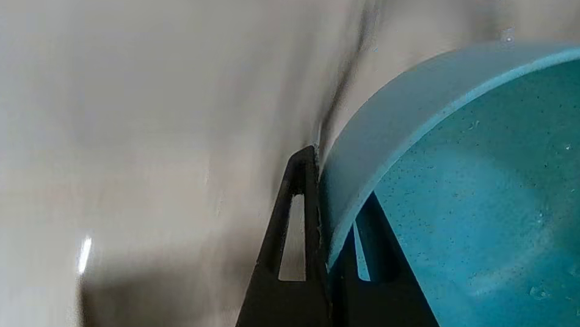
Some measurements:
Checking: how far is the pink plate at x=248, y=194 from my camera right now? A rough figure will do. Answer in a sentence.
The camera can't see the pink plate from here.
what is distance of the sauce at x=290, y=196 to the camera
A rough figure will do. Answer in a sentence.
No sauce in view, so I can't say.
Is it more than 36 cm from the camera to point x=428, y=224?
no
I'd like the distance from the camera to the blue bowl at x=500, y=211. A rough figure will do. Answer in a sentence.
In this image, the depth of the blue bowl at x=500, y=211 is roughly 16 cm.
